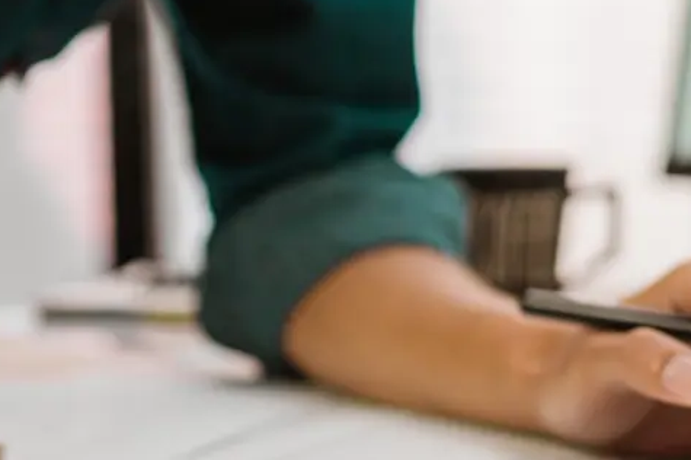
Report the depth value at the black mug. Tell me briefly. 1.64 meters.
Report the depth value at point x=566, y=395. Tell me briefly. 1.13 meters.
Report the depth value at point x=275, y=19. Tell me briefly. 1.49 meters.
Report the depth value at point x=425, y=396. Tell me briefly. 1.24 meters.
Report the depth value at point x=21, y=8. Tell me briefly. 1.36 meters.
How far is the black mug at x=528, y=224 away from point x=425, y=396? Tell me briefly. Around 0.42 meters.
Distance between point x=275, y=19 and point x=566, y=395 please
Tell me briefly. Approximately 0.43 meters.
